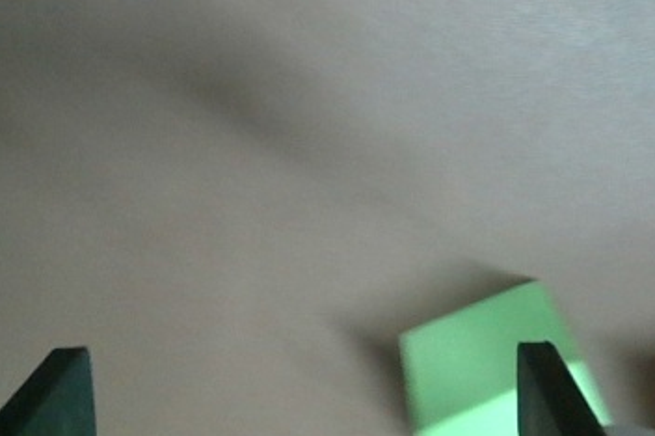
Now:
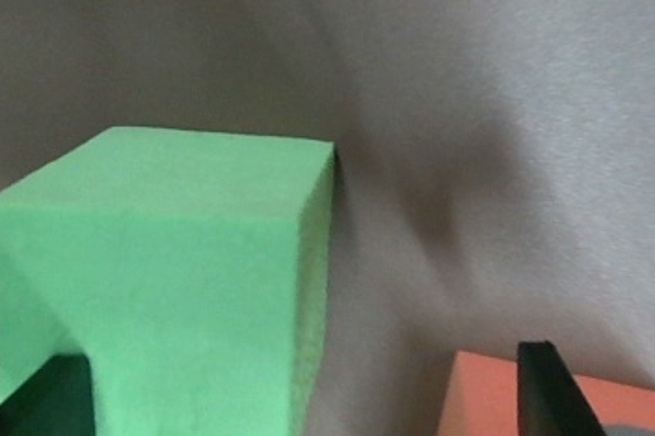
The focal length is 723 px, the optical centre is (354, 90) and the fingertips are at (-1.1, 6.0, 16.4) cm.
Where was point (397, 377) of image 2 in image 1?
[637, 386]
